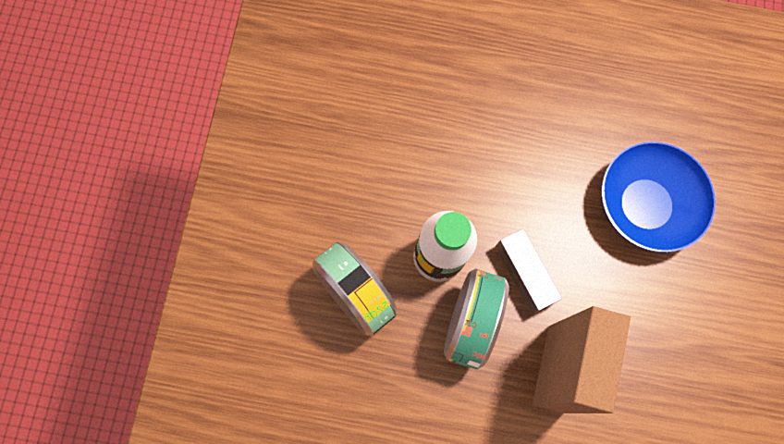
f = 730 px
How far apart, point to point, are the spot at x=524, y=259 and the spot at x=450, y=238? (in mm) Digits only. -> 113
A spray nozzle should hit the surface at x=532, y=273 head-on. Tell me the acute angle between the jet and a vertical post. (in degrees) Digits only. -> 0
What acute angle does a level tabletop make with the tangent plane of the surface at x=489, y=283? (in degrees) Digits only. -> 41
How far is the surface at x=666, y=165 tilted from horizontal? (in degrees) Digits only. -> 39
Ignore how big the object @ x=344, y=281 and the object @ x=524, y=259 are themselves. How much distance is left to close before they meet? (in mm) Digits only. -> 119
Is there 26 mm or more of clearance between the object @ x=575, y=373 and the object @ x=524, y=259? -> no
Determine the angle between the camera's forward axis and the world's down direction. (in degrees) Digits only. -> 15
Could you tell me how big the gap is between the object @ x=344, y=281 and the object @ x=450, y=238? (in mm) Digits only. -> 45
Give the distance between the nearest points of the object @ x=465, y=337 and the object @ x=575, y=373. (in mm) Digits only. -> 56
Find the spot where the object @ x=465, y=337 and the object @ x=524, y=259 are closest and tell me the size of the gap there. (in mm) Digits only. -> 21
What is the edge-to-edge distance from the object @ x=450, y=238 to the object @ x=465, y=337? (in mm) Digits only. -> 7
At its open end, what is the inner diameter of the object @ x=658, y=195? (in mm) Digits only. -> 107
